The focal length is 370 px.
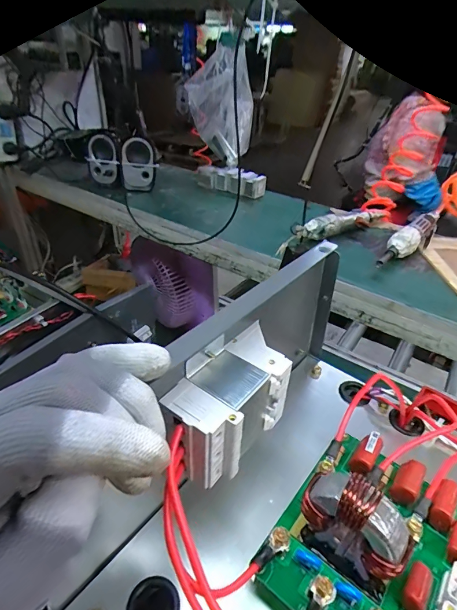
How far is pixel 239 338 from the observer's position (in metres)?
0.25

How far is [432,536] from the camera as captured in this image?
0.24m

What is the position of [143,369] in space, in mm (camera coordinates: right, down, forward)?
(-37, 28, 162)

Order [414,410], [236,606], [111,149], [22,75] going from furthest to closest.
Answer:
[111,149], [22,75], [414,410], [236,606]

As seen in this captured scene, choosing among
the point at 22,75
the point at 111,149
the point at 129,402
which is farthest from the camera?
the point at 111,149

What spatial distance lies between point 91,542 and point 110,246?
1.35 metres

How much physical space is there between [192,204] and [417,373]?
100.8 centimetres

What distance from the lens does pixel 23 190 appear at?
3.343 feet

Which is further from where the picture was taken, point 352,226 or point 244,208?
point 244,208

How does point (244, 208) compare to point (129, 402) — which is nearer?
point (129, 402)

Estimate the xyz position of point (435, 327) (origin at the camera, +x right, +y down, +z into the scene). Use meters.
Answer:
(0.292, 0.032, 0.525)

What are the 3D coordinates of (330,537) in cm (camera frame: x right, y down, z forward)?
(5.8, 13.4, 21.4)

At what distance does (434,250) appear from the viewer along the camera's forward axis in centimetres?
67.5

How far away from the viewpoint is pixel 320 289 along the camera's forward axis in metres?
0.34

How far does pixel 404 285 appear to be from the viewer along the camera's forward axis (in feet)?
1.95

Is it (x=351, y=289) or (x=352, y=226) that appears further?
(x=352, y=226)

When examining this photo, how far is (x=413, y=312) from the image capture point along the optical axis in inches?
20.93

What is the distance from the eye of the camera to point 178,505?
181 mm

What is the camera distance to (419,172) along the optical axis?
145.2 cm

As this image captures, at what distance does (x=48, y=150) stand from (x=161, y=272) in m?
0.48

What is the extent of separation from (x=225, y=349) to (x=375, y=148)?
5.258 feet

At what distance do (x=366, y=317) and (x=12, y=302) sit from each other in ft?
2.24

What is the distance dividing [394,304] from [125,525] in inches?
17.75
